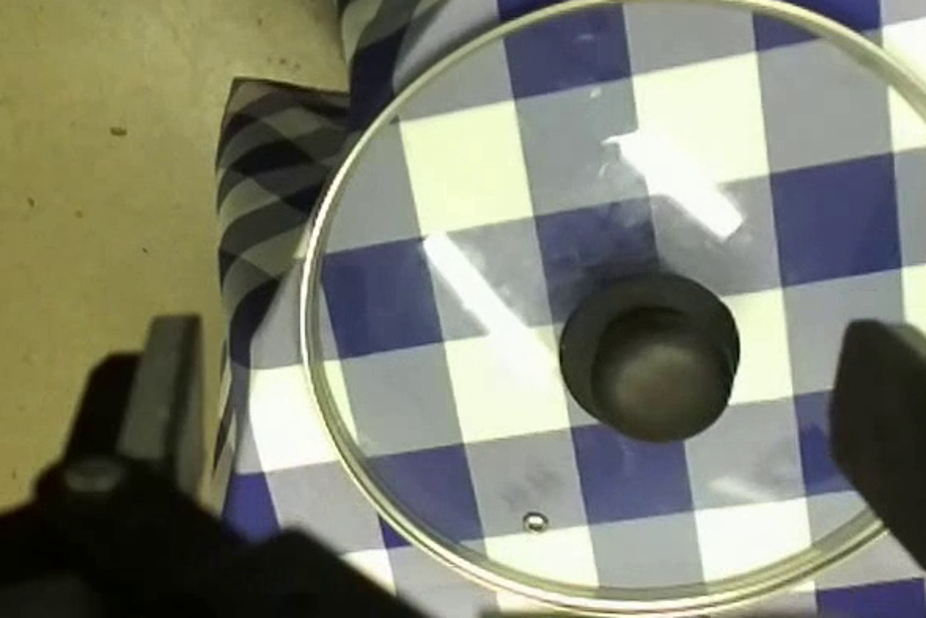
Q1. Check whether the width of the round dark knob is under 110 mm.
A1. Yes.

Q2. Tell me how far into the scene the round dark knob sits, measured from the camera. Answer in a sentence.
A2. Along the camera's viewing axis, the round dark knob is 376 mm out.

